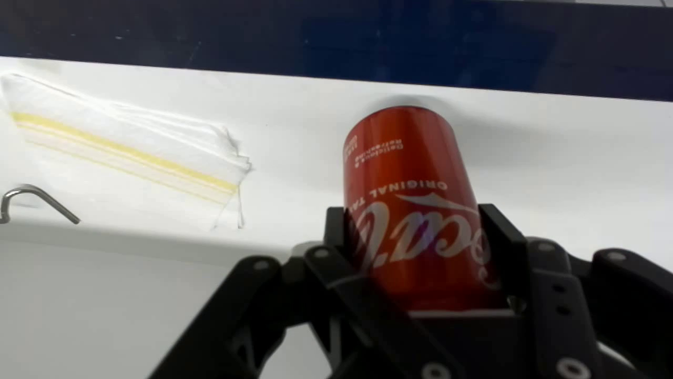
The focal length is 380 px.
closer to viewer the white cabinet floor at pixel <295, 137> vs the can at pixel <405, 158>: can
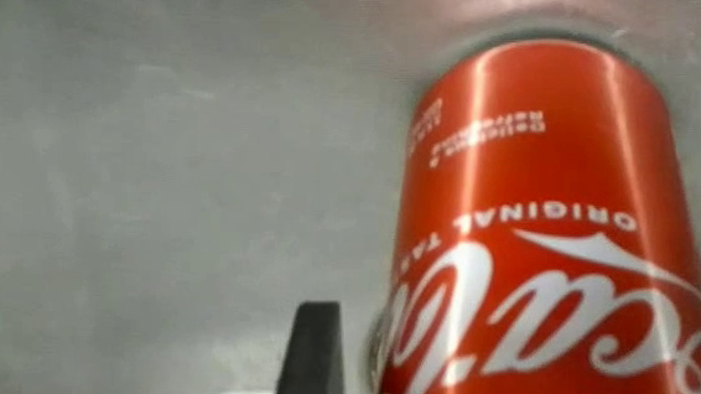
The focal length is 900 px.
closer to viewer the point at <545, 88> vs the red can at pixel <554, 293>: red can at pixel <554, 293>
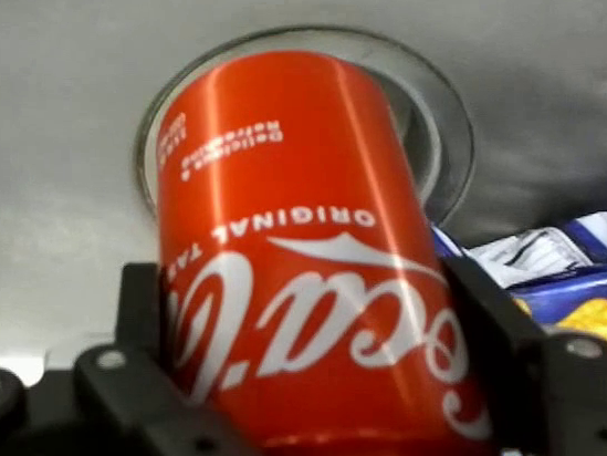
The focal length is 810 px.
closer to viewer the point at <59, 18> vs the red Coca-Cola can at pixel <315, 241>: red Coca-Cola can at pixel <315, 241>
